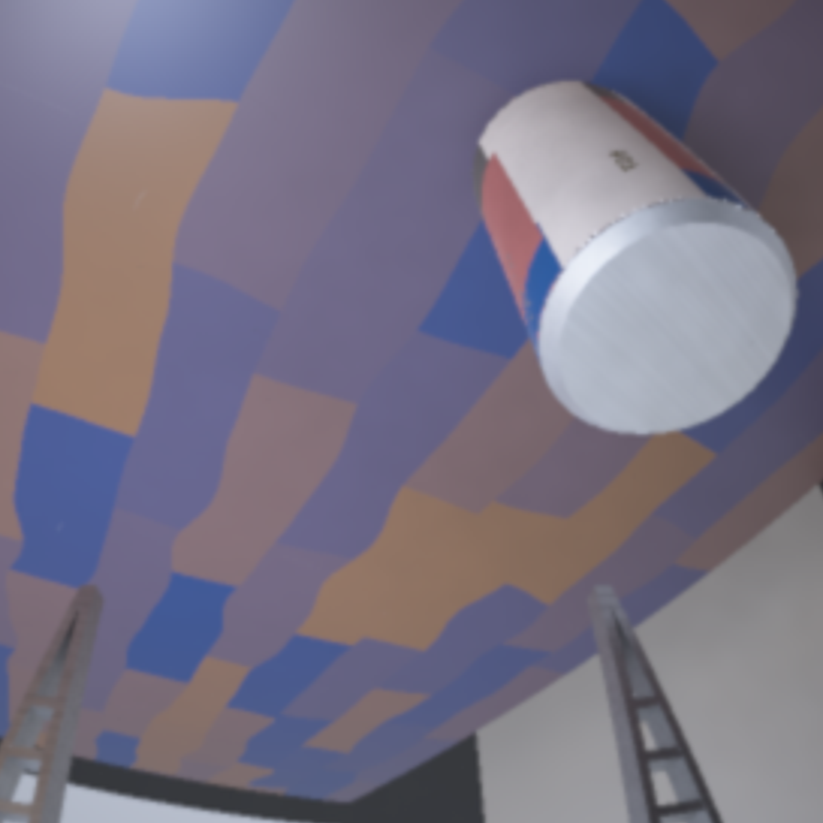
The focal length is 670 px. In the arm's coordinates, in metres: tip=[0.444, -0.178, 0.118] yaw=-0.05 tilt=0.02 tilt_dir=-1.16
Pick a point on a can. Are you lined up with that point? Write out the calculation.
Can: at (628, 260)
Spot straight below the gripper: (341, 227)
Gap right in the image: about 0.065 m
Gap up in the image: about 0.049 m, after correcting for the viewing angle (in raw pixels, the point is below the landing spot)
Image right, in the arm's axes = (cos(yaw), sin(yaw)) = (cos(-0.05), sin(-0.05)) = (0.999, -0.050)
Image up, in the arm's axes = (-sin(yaw), cos(yaw)) = (0.050, 0.999)
Move = gap right * image right + gap up * image up = 0.065 * (0.999, -0.050) + 0.049 * (0.050, 0.999) = (0.067, 0.046) m
Goal = tip + move = (0.444, -0.178) + (0.067, 0.046) = (0.511, -0.132) m
Length of the move = sqrt(0.067^2 + 0.046^2) = 0.081 m
Lined up (within 0.02 m)? 0.081 >= 0.02, so no
